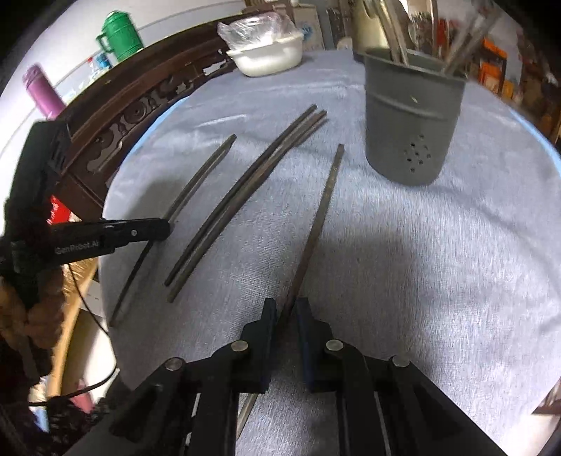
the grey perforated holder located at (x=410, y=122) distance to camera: 10.5 cm
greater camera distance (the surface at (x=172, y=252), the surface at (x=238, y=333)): the surface at (x=172, y=252)
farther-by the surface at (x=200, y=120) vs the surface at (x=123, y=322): 15.1 cm
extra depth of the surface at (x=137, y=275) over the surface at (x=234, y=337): 4.5 cm
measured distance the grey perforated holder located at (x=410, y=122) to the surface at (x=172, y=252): 21.3 cm
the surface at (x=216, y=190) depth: 19.8 cm
